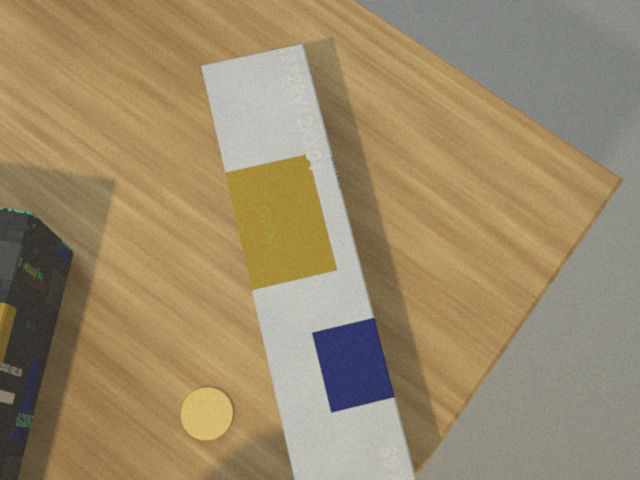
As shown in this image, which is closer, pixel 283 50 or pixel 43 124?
pixel 283 50

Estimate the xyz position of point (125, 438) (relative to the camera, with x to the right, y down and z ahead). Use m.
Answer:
(-0.081, 0.082, 0.366)

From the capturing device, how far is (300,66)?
1.209 feet

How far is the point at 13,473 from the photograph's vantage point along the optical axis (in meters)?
0.355

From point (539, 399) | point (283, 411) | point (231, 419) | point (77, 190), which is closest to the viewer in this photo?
point (283, 411)

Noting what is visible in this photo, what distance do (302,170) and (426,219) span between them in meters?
0.067

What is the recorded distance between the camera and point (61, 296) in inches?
14.91

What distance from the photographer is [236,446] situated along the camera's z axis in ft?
1.200

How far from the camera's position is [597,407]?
3.775ft

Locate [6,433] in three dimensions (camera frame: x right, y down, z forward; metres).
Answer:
(-0.120, 0.074, 0.340)

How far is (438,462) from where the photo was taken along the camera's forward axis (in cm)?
113.2

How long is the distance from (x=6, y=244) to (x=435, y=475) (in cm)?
89.6

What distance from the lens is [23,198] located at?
393 millimetres

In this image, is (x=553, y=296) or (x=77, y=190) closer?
(x=77, y=190)

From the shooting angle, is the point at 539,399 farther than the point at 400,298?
Yes

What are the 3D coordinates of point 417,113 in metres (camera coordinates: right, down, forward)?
(0.045, -0.058, 0.404)

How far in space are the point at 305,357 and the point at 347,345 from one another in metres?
0.017

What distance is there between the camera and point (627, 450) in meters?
1.137

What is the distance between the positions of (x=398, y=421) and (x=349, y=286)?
55 mm

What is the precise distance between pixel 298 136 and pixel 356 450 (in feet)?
0.415

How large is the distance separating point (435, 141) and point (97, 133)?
153 mm

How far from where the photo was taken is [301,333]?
0.340m

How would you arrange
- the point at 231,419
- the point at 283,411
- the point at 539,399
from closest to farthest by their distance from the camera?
the point at 283,411 → the point at 231,419 → the point at 539,399
